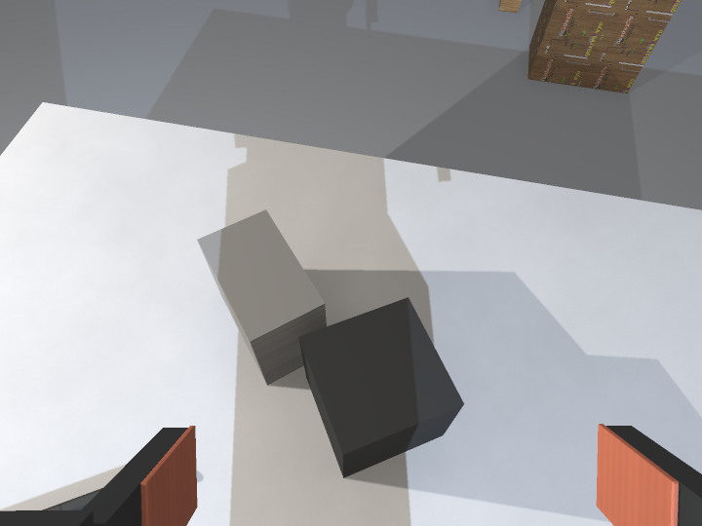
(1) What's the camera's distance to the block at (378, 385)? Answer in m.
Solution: I'd estimate 0.221 m.
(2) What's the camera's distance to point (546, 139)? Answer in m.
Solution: I'd estimate 1.643 m.
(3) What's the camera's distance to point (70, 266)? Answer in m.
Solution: I'd estimate 0.316 m.
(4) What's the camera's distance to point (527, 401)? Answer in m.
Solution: I'd estimate 0.274 m.
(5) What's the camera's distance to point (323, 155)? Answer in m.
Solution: I'd estimate 0.368 m.
